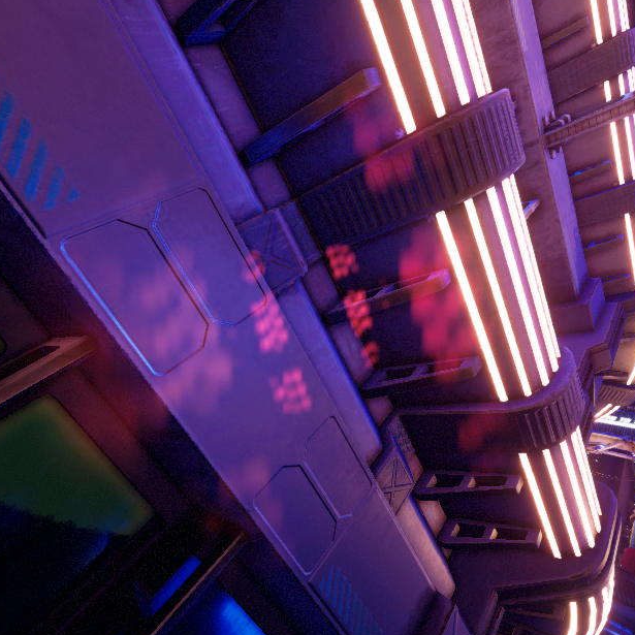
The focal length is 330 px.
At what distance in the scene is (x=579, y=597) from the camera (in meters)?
2.77

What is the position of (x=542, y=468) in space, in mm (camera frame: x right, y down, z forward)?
(1709, 1144, 2496)

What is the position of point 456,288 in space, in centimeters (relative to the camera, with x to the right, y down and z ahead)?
(87, -18, 206)

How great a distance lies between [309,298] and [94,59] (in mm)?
1485

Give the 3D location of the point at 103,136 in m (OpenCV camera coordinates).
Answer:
(-0.77, -0.65, 1.19)

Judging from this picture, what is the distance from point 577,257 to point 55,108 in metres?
5.59

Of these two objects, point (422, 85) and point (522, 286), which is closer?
point (422, 85)

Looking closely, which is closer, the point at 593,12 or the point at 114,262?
the point at 114,262

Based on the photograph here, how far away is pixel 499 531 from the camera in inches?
117

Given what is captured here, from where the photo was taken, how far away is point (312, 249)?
7.23 feet

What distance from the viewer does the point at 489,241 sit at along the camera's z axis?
1.92 meters

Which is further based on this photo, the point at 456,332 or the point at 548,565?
the point at 548,565

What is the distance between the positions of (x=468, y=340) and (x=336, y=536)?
1.44 meters

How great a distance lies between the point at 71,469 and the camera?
1.68m

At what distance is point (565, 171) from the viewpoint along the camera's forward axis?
427cm

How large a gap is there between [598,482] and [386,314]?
9.50 feet

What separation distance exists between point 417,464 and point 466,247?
202 cm

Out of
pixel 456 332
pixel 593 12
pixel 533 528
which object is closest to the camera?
pixel 456 332

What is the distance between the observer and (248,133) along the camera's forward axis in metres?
2.03

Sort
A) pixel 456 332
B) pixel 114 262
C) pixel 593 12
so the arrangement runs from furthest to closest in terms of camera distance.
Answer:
pixel 593 12
pixel 456 332
pixel 114 262

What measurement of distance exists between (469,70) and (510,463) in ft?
8.76

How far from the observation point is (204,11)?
1.67 m

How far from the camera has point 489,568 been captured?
3009 mm
